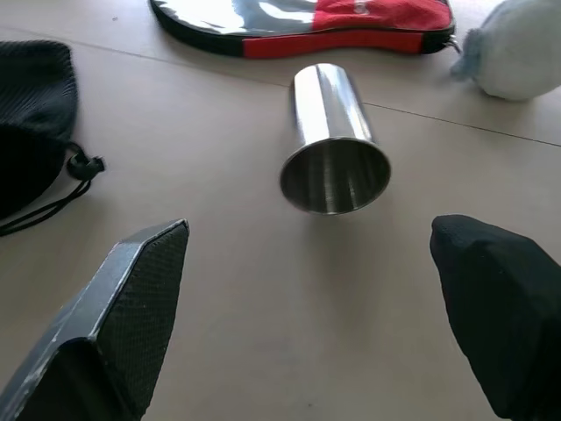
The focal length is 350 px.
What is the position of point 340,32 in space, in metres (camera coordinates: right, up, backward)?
(0.053, 0.148, -0.288)

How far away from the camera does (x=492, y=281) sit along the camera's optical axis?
2.70 inches

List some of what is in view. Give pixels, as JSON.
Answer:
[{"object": "metal cup", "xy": [333, 141]}]

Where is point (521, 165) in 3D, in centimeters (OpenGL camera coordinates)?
(17.4, 3.1, -24.4)

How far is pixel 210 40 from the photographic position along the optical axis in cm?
28.6

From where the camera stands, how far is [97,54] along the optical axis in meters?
0.29

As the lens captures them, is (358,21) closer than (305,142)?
No

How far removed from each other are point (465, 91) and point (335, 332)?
0.771ft

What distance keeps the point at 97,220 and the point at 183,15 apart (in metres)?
0.20

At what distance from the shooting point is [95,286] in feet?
0.21

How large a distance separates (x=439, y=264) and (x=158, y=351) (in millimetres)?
73

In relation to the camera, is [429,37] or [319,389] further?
[429,37]

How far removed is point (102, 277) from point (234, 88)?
23.7 cm

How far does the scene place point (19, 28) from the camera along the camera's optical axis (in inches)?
11.80

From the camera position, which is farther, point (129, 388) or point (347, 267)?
point (347, 267)

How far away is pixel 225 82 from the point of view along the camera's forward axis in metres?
0.28

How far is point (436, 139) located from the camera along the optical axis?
25.3cm

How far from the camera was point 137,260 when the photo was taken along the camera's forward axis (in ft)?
0.23
